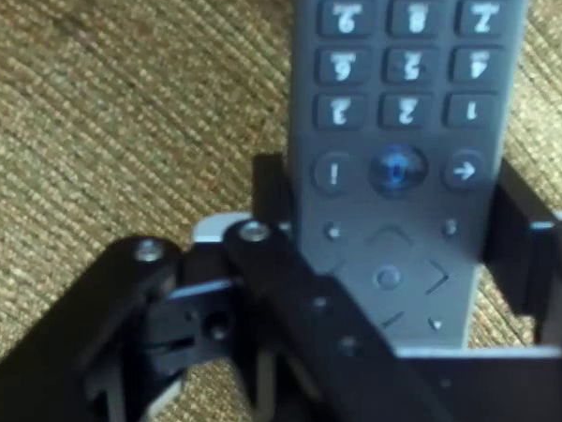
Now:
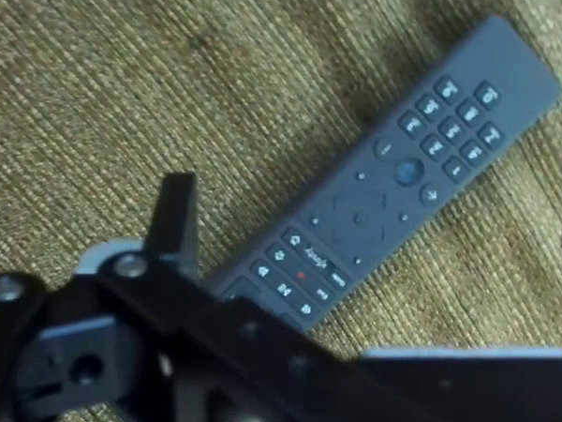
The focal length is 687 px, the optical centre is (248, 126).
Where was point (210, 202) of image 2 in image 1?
hidden
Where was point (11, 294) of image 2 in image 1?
on the gripper
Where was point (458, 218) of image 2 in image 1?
hidden
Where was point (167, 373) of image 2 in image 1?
on the gripper
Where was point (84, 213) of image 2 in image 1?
out of view
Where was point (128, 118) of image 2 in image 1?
out of view
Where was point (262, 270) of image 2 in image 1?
hidden
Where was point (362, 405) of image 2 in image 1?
on the gripper
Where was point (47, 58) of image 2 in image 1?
out of view
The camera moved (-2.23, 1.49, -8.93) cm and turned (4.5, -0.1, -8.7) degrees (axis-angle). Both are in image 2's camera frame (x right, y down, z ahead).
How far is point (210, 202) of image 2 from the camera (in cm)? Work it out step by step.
Match in image 1: hidden, so can't triangulate
Estimated depth ≈ 28.3 cm
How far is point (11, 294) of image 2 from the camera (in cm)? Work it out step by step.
Match in image 1: it moves with the camera, so can't triangulate
Estimated depth ≈ 10.5 cm
